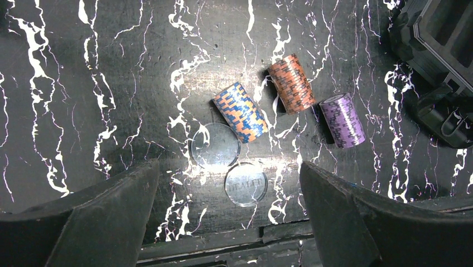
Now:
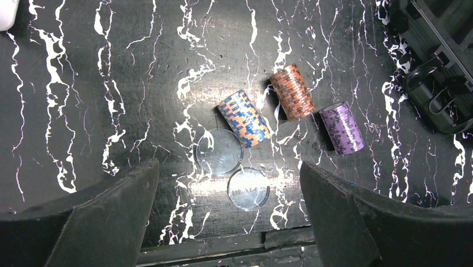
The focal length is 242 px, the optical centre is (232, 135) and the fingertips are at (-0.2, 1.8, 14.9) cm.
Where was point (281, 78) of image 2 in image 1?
[280, 69]
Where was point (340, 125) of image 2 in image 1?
[341, 118]
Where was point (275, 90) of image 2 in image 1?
[273, 81]
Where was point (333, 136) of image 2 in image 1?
[333, 129]
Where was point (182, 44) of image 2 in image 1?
[174, 33]
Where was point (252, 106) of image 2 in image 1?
[249, 99]
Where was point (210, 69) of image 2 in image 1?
[204, 60]
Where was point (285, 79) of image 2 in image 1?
[284, 71]
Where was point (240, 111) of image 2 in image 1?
[236, 105]
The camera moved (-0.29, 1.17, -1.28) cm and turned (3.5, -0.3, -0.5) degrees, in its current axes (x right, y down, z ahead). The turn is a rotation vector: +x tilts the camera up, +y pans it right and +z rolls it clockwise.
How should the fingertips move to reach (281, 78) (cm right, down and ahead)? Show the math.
Match in image 1: (280, 69)
Lens distortion: small
Without the rotation = (280, 69) rotated by (-3.5, 0.3, 0.5) degrees = (281, 85)
Disparity in y = 85 - 78 = 7 px, too small to triangulate
Depth ~ 30.8 cm
Right of the camera ~ 6.4 cm
Down from the camera ~ -7.4 cm
From the fingertips = (right, down, depth) - fingertips = (6.4, -7.4, 30.8) - (-0.2, 1.8, 14.9) = (6.6, -9.2, 15.9) cm
Between the fingers? no
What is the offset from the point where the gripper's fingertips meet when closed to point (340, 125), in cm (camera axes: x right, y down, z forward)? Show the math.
Match in image 1: (341, 118)
Lens distortion: small
Without the rotation = (341, 118) rotated by (-3.5, 0.3, 0.5) degrees = (342, 134)
Disparity in y = 134 - 125 = 9 px, too small to triangulate
Depth ~ 32.6 cm
Right of the camera ~ 14.7 cm
Down from the camera ~ -1.4 cm
From the fingertips = (right, down, depth) - fingertips = (14.7, -1.4, 32.6) - (-0.2, 1.8, 14.9) = (14.9, -3.2, 17.7) cm
Between the fingers? no
